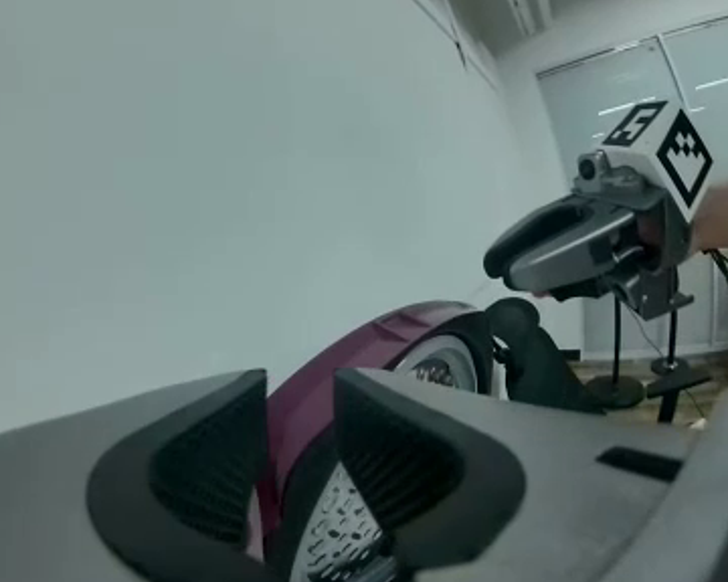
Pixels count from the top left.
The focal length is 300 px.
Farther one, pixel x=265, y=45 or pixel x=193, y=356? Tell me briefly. Pixel x=265, y=45 is further.
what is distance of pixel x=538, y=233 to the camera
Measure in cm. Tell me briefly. 25.7 cm.
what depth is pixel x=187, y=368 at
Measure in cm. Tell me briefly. Roughly 27.8 cm from the viewpoint.
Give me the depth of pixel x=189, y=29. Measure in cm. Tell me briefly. I'd say 24.6 cm.
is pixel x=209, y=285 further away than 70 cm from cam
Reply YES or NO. NO
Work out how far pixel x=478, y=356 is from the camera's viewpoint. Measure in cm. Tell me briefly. Close to 28.7 cm.
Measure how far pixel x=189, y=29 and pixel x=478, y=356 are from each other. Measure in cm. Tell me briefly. It comes to 49.4 cm.
